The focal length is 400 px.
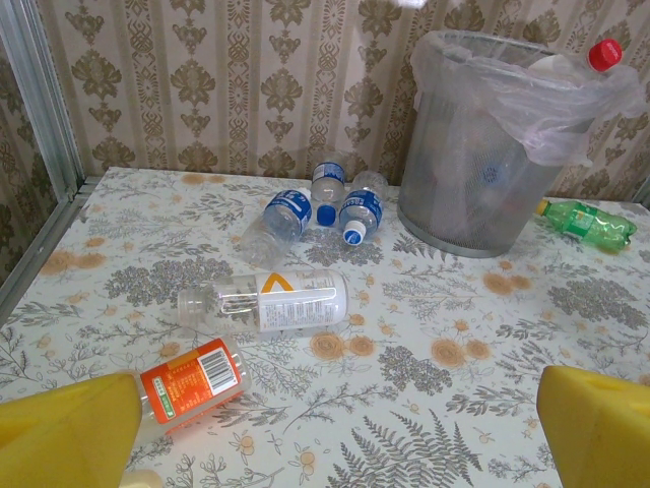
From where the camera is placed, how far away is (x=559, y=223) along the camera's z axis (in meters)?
0.714

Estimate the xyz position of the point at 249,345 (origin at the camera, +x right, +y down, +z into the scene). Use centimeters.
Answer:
(-9.0, 11.4, 44.8)

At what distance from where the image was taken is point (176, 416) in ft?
1.091

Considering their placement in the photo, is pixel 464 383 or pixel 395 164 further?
pixel 395 164

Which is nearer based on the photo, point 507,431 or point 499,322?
point 507,431

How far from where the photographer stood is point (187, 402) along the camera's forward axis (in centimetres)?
33.7

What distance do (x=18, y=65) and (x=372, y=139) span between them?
1.802ft

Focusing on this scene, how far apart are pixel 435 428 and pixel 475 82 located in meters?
0.387

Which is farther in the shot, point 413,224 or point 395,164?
point 395,164

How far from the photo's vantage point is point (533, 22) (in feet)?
2.108

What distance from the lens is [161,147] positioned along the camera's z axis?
0.690m

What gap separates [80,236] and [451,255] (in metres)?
0.549

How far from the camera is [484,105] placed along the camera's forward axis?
1.548ft

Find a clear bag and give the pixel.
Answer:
[569,113]

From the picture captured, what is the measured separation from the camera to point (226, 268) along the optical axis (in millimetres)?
538

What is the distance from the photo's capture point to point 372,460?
14.49 inches

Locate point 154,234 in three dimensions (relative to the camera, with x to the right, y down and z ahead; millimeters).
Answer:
(-252, -15, 572)

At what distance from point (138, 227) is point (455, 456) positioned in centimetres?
50.5
